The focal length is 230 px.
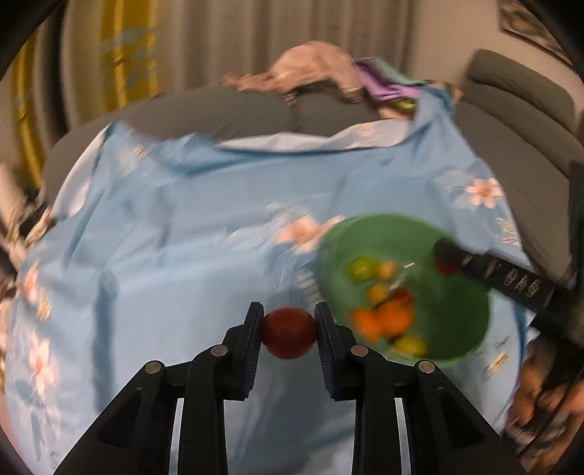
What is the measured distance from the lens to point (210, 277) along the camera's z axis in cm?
28.6

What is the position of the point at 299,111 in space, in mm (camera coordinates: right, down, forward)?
(24, -368, 518)

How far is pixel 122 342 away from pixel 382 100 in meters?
0.775

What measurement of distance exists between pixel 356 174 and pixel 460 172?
37.2 centimetres

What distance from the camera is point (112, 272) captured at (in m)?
0.251

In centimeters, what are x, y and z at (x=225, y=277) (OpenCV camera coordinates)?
(-8.7, 3.5, 28.9)

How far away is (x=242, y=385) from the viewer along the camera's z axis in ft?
0.213

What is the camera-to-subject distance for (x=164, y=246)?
27.9 cm

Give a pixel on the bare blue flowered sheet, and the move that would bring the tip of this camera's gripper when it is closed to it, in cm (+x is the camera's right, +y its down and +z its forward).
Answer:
(183, 219), offset (-18.6, -8.8, 22.4)

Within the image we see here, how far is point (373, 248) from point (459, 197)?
0.415 metres

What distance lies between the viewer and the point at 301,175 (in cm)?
48.0

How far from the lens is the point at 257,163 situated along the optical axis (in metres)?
0.527

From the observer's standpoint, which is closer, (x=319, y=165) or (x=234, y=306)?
(x=234, y=306)

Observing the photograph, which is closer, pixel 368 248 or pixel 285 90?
pixel 368 248

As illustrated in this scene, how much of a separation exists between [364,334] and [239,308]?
14.6 centimetres

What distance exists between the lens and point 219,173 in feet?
1.616

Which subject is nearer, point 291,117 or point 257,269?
point 257,269

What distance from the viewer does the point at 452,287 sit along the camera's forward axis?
24.3 cm

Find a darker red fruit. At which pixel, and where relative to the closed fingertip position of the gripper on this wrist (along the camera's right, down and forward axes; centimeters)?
(289, 333), offset (0.0, 0.4, -3.1)
